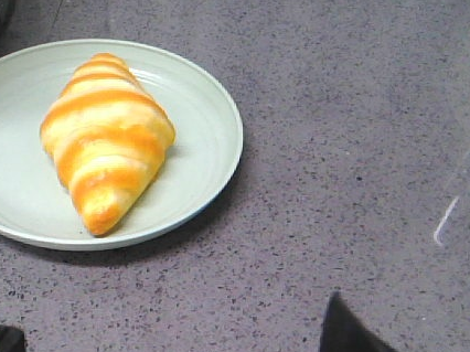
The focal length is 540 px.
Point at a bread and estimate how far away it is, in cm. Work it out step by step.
Position in the image: (107, 136)
Endpoints: (62, 91), (143, 191)
Size in the image = sqrt((143 - 62)^2 + (191 - 91)^2) = 129 px
Physical size ≈ 8.3 cm
Distance = focal length * physical size / size in the image = 540 * 8.3 / 129 = 34.7 cm
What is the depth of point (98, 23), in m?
0.482
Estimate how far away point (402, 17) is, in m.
0.501
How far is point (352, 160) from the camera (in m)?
0.371
